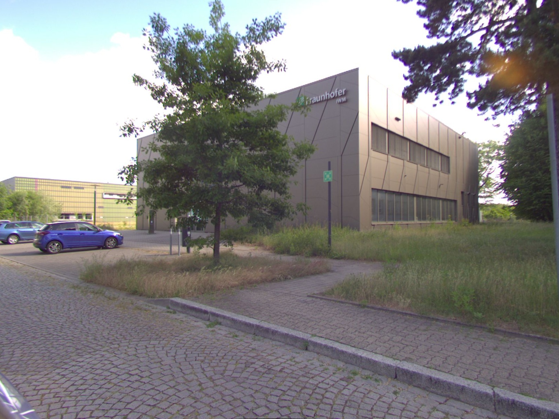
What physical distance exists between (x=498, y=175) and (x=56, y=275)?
171 ft

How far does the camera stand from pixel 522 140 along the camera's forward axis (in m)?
42.6

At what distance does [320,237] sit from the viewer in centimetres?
1531

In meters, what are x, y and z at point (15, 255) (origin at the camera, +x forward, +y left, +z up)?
(16.73, 12.79, -2.16)

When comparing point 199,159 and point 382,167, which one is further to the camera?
point 382,167

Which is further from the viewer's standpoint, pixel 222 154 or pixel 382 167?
pixel 382 167

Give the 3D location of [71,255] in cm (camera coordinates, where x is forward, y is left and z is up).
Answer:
(1622, 975, -208)

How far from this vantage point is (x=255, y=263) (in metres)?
10.1

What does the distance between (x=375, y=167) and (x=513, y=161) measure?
34.8 metres

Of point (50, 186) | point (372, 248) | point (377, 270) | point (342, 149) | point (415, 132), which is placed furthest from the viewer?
point (50, 186)

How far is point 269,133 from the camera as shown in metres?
9.41

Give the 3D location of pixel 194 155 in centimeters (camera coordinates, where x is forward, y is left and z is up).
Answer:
(825, 203, 125)

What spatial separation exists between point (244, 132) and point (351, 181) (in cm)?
1254

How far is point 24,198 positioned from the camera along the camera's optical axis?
6256cm

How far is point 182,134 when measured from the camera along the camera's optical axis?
9.65m

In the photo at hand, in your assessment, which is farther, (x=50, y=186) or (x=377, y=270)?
(x=50, y=186)

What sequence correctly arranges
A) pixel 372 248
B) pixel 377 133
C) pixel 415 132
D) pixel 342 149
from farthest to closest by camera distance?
pixel 415 132 > pixel 377 133 > pixel 342 149 > pixel 372 248

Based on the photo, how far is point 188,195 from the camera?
849 centimetres

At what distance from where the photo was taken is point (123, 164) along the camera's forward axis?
8035 millimetres

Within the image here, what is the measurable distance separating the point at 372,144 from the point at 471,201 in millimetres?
24116

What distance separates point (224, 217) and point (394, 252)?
5.72m

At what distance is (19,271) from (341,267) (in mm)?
10258

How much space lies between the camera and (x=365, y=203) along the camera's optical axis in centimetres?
2085
